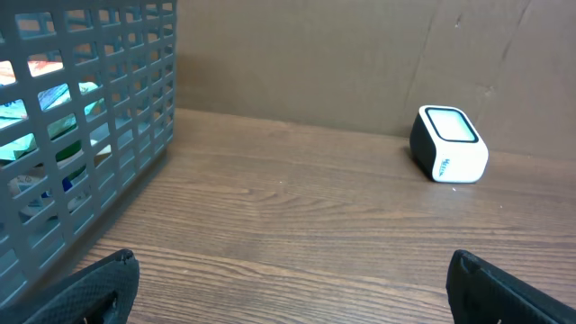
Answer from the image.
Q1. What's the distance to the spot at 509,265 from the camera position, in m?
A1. 0.330 m.

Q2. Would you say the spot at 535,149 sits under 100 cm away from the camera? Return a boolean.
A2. True

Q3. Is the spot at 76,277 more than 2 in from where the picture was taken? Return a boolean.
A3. True

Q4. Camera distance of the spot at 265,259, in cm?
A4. About 30.5 cm from the camera.

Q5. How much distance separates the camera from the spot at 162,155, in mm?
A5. Approximately 460 mm.

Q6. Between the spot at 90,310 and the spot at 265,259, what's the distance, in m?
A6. That's roughly 0.243 m.

